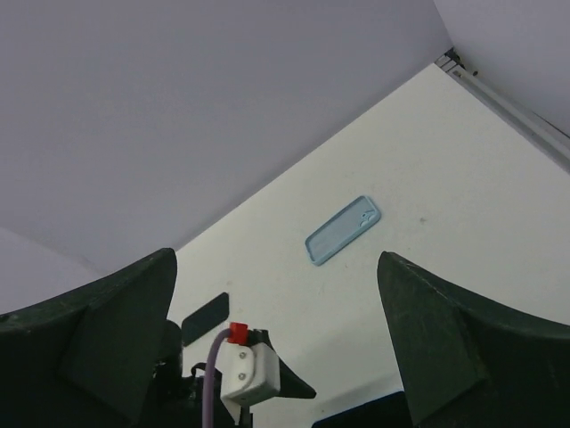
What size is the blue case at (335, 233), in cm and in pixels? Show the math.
Real size ≈ 15.4 cm
Edge pixels: (308, 255), (374, 204)
Apparent size = √((374 − 308)² + (255 − 204)²) = 83 px
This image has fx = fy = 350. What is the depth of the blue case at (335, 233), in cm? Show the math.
Depth = focal length × real size / apparent size = 350 × 15.4 / 83 = 64.9 cm
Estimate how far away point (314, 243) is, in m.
0.676
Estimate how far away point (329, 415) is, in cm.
46.1
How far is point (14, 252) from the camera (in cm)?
98.2
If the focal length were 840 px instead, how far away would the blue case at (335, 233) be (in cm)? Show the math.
Depth = focal length × real size / apparent size = 840 × 15.4 / 83 = 155.9 cm
